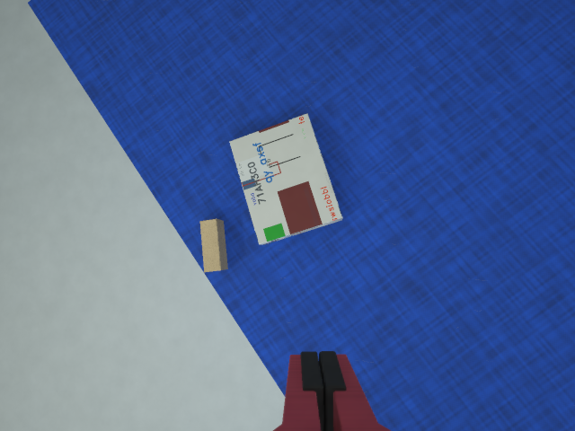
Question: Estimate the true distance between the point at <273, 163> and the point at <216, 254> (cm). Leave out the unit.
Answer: 13.5

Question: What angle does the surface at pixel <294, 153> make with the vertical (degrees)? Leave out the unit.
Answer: 90

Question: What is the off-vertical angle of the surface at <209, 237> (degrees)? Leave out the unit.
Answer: 90

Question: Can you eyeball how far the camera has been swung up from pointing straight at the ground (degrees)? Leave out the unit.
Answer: 11

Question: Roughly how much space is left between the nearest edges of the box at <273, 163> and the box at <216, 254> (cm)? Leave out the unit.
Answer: 4.5

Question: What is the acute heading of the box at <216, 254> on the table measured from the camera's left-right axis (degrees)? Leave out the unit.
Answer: 83

